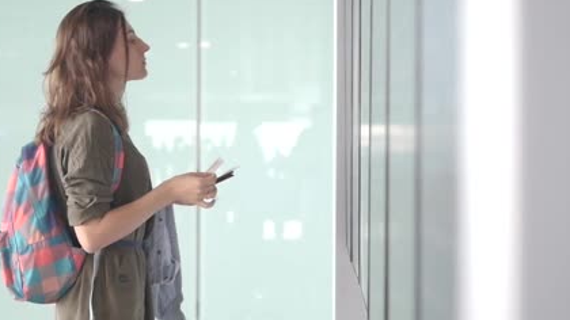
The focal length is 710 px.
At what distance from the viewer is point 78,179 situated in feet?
5.05

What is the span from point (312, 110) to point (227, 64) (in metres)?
0.49

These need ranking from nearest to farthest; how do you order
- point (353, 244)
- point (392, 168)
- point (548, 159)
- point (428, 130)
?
point (548, 159)
point (428, 130)
point (392, 168)
point (353, 244)

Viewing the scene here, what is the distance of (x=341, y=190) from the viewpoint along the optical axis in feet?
6.49

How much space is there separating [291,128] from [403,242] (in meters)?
2.92

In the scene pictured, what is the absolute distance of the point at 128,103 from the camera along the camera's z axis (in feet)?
11.6

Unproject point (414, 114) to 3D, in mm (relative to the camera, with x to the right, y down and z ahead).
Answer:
(100, -35, 546)

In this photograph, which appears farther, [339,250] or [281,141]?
[281,141]

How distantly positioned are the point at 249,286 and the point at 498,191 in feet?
11.1

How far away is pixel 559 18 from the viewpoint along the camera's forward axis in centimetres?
21

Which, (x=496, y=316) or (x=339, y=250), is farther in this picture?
(x=339, y=250)

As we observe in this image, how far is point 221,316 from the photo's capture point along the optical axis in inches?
140

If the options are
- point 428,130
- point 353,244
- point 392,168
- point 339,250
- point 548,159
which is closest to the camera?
point 548,159

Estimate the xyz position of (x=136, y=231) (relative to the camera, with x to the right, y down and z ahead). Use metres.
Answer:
(-0.36, 0.17, 1.71)

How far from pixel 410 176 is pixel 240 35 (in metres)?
3.03

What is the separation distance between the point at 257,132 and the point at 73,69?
1.92 m

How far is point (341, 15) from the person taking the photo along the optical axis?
1.90 meters

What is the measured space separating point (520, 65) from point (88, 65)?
1528mm

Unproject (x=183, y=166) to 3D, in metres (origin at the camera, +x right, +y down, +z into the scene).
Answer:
(-0.51, 0.03, 3.53)

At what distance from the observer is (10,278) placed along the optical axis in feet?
5.51

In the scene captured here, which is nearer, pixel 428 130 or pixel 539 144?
pixel 539 144

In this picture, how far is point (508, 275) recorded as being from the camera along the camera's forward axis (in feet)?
0.76

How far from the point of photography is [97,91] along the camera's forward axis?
1631 millimetres
